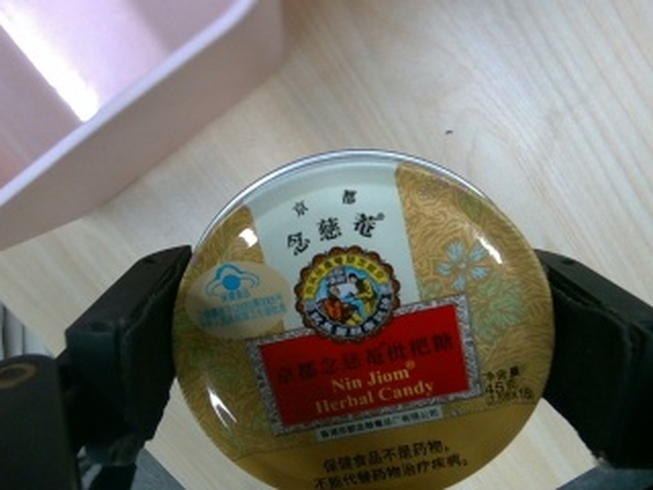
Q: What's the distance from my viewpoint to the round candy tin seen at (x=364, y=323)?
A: 72mm.
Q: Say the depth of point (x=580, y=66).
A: 219mm.
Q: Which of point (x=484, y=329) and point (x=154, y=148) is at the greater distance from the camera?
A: Point (x=154, y=148).
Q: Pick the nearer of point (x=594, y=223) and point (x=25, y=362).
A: Point (x=25, y=362).
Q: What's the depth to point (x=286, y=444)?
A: 77mm.
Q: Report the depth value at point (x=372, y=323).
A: 72mm.
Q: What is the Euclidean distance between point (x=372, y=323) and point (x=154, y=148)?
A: 136mm.
